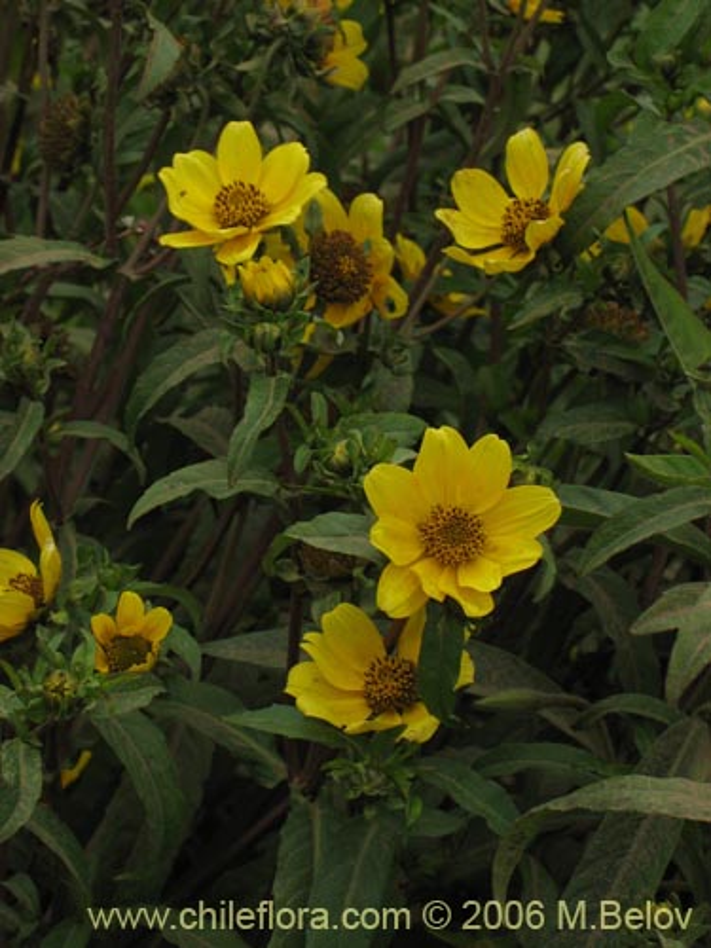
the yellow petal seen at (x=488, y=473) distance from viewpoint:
20.1 inches
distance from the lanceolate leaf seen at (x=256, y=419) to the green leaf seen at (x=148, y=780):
3.4 inches
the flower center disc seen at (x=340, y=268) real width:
0.5 inches
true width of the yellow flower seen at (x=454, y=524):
1.4 inches
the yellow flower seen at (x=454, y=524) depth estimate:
20.1 inches
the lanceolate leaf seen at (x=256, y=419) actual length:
1.0 inches
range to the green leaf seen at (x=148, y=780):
21.6 inches
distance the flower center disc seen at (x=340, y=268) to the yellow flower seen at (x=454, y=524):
3.9 inches
